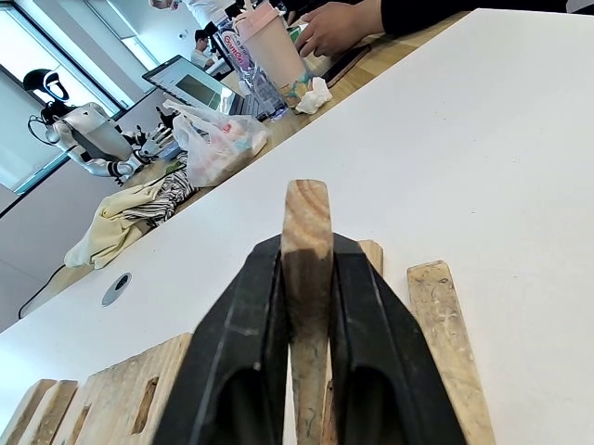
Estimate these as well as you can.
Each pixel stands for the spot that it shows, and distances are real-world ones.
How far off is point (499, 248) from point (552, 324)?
approx. 50 mm

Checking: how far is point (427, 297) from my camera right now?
approx. 166 mm

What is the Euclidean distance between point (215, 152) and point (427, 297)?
approx. 495 mm

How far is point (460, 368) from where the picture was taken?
approx. 135 mm

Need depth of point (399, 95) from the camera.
approx. 366 mm

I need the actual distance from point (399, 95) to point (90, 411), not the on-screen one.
approx. 469 mm

